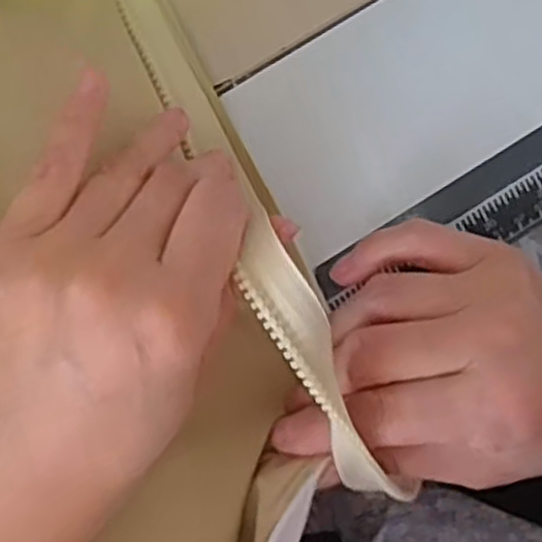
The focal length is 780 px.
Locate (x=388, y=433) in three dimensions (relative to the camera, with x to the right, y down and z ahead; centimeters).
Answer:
(3.8, 5.0, 25.7)

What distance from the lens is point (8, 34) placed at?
278 millimetres

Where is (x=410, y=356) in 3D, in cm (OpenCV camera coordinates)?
(4.6, 2.7, 25.7)

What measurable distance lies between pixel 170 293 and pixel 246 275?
2.7 cm

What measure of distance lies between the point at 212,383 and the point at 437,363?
8.3 centimetres

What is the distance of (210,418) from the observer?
11.44 inches

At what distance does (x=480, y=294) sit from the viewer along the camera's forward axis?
0.259 metres

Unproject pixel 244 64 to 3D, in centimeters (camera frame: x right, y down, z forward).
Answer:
(-1.1, -8.7, 31.9)

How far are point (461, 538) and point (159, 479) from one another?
215mm

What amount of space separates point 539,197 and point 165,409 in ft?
0.565

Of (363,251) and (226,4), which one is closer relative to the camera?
(363,251)

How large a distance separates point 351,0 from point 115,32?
0.099 meters

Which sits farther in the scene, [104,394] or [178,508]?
[178,508]

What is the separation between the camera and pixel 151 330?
0.220 metres

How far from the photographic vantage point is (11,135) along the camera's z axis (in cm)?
27.8

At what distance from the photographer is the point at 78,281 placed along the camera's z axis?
22.1 centimetres

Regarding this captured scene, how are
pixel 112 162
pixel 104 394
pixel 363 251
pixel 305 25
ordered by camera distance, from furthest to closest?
pixel 305 25, pixel 363 251, pixel 112 162, pixel 104 394

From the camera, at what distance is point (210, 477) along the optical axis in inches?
11.35

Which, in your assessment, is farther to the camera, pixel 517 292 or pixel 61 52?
pixel 61 52

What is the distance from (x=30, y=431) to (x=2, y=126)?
10.9cm

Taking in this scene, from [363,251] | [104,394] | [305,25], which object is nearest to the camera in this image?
[104,394]

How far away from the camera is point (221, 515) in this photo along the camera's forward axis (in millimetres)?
288

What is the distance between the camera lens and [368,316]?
268mm
